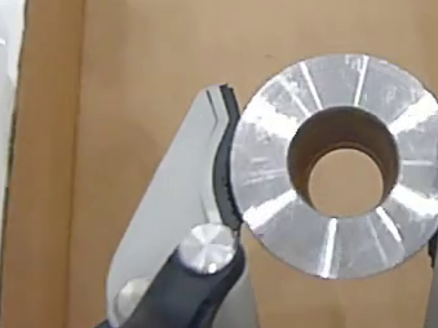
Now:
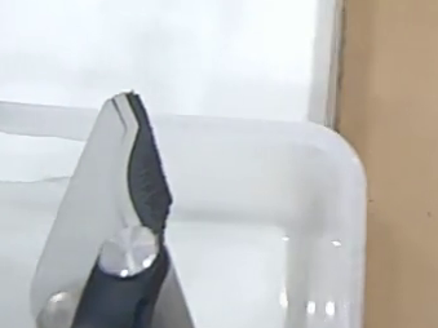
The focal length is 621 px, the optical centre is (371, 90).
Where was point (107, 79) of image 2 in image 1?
out of view
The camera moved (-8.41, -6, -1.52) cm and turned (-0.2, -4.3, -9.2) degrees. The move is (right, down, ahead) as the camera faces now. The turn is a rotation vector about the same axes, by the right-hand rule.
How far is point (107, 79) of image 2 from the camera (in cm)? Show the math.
In image 1: out of view, so can't triangulate
Depth ≈ 29.7 cm
